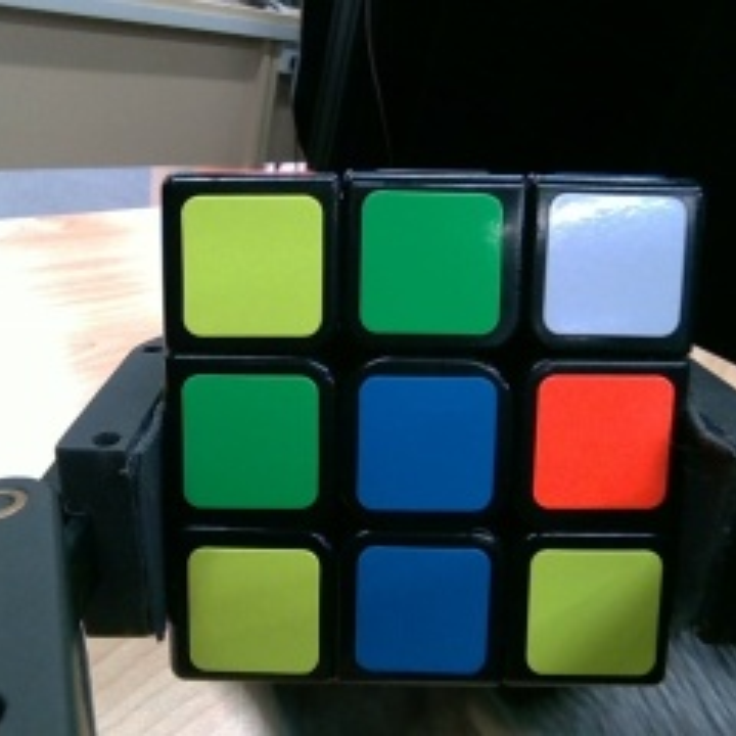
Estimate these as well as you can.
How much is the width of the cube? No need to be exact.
6cm
